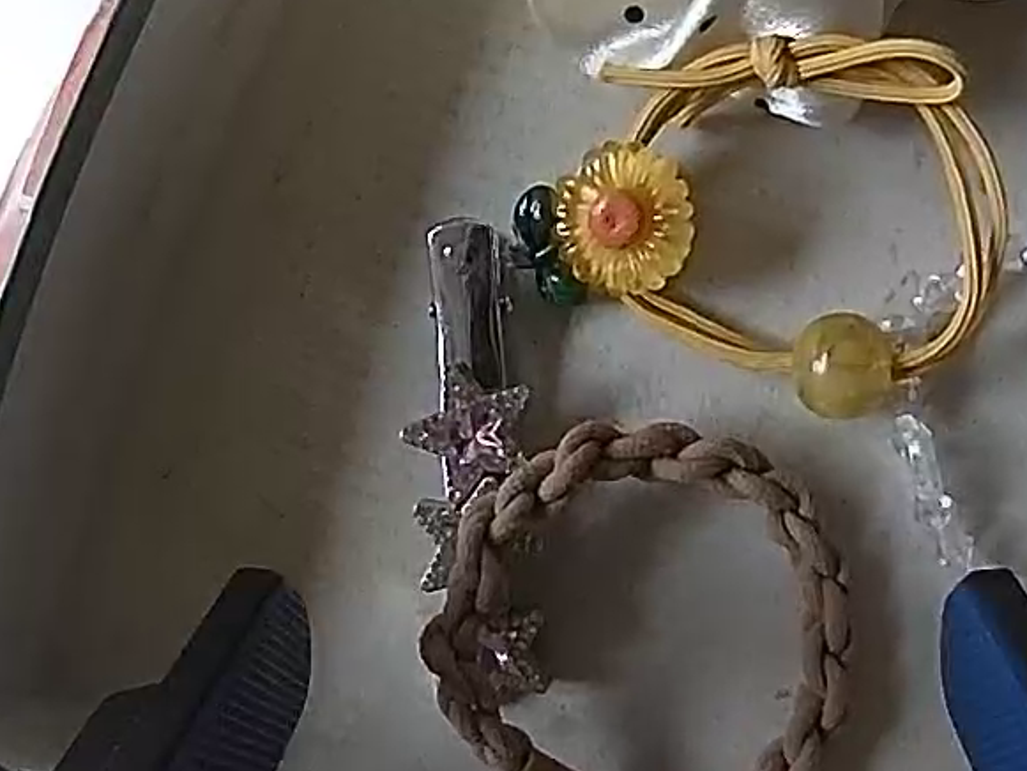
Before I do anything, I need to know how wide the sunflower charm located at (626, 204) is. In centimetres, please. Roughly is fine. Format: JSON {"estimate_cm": 2}
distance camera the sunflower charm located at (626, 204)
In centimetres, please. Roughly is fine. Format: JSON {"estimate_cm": 13}
